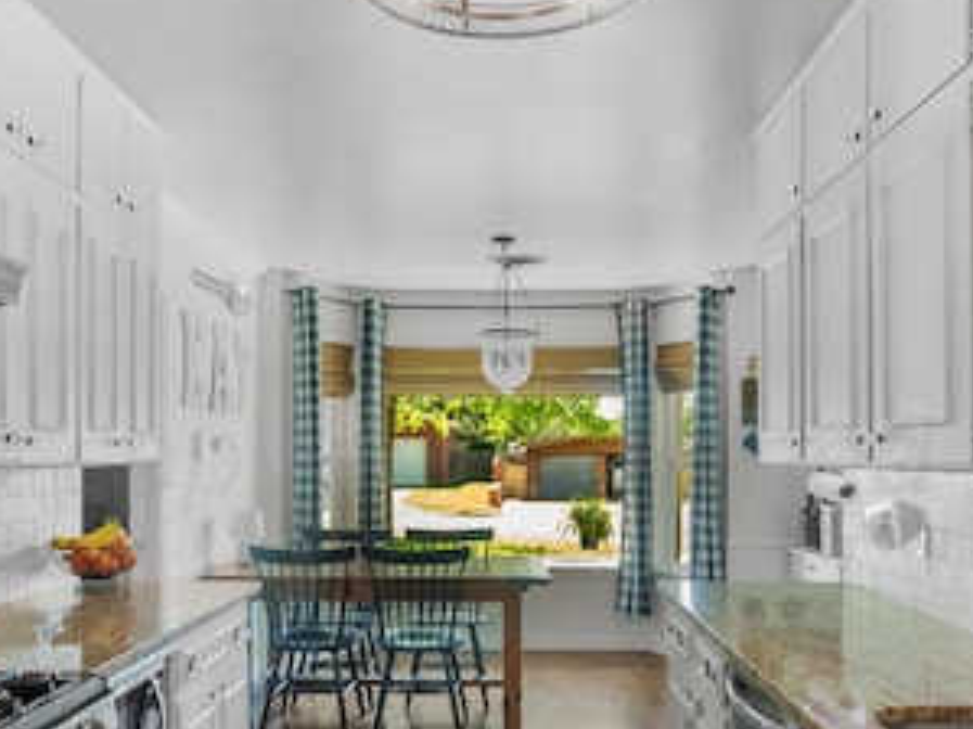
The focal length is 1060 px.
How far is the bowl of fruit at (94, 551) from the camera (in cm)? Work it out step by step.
Edges: (61, 562), (134, 540)
Physical size ≈ 23.4 cm
Apparent size = √((134 − 61)² + (562 − 540)²) = 76 px
Distance from the camera = focal length × physical size / apparent size = 1060 × 23.4 / 76 = 326.4 cm
